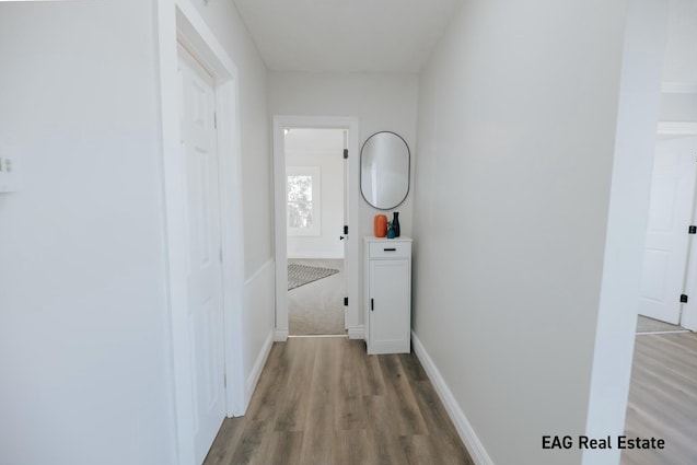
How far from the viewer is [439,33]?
7.07ft

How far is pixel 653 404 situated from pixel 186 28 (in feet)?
11.6

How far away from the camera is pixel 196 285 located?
1478 millimetres

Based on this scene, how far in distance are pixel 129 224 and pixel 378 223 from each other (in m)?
2.14

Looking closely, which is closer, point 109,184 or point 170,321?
point 109,184

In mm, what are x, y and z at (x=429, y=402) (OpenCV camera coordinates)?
(567, 1188, 2044)

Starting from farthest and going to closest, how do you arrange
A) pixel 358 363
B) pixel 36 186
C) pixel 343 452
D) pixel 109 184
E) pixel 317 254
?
pixel 317 254, pixel 358 363, pixel 343 452, pixel 109 184, pixel 36 186

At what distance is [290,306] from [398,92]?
2915 mm

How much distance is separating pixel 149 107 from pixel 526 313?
5.13 feet

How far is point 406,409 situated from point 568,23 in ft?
7.07

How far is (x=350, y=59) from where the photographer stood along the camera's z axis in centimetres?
255

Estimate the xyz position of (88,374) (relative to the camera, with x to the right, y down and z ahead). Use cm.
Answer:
(-66, 36, 74)

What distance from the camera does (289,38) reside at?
2229 mm

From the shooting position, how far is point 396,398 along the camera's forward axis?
2079 mm

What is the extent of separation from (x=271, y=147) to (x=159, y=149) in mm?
1879

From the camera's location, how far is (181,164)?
3.65ft

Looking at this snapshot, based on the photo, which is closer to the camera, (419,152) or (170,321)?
(170,321)

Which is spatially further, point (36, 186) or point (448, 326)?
point (448, 326)

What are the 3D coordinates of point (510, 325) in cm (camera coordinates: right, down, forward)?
(72, 41, 129)

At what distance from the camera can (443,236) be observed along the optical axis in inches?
82.5

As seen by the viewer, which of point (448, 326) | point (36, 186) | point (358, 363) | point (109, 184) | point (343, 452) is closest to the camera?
point (36, 186)

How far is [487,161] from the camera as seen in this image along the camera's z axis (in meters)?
1.48

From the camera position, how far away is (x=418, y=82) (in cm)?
283
